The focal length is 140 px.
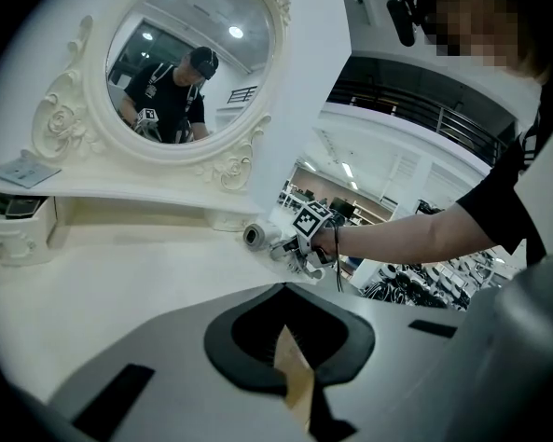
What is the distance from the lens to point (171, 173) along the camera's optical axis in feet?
1.078

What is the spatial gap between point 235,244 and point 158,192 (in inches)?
9.72

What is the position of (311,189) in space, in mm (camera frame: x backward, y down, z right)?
(-4542, -1046, 1183)

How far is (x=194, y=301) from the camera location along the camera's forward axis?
0.660 ft

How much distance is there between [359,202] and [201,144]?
183.19 inches

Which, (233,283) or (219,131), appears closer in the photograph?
(233,283)

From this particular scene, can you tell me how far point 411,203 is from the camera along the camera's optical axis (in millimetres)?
1656

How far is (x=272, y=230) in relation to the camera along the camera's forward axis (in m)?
0.460

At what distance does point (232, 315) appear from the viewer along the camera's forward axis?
0.064 metres

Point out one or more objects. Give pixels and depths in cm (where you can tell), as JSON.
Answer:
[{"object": "oval mirror", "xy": [185, 63]}, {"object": "hair dryer", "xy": [253, 236], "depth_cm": 43.0}, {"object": "small box", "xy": [17, 227]}]

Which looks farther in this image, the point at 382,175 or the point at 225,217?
the point at 382,175

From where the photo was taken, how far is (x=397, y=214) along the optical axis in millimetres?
1811

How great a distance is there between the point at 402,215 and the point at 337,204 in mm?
2491

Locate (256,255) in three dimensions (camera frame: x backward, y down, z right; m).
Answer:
(-0.414, 0.102, -0.059)

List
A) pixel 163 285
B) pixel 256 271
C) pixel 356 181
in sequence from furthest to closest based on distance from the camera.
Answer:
pixel 356 181
pixel 256 271
pixel 163 285

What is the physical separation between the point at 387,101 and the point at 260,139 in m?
3.346

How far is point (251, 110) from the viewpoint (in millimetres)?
393

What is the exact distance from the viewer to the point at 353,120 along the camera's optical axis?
6.782 feet
